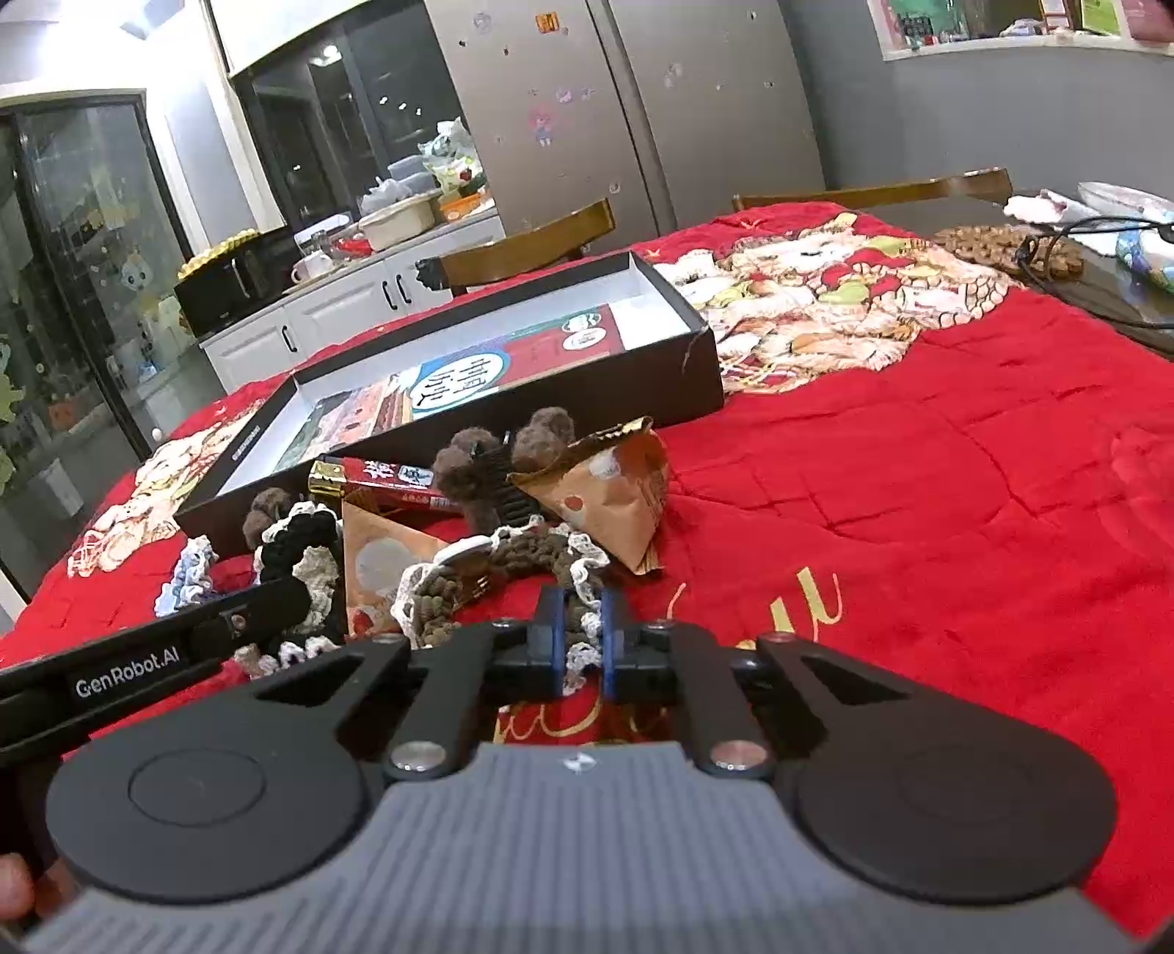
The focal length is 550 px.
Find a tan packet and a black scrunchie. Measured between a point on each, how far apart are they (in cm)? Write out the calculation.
Tan packet: at (613, 502), depth ~ 17.5 cm
Black scrunchie: at (296, 558), depth ~ 19.6 cm
Offset across the image ~ 12.6 cm
Depth offset = 19.6 - 17.5 = 2.1 cm
Distance = sqrt(offset across the image**2 + depth offset**2) = sqrt(12.6**2 + 2.1**2) = 12.8 cm
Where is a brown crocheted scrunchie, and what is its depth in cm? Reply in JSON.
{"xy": [506, 569], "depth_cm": 17.4}
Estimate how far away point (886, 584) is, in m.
0.141
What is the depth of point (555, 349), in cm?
36.7
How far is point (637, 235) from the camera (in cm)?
137.5
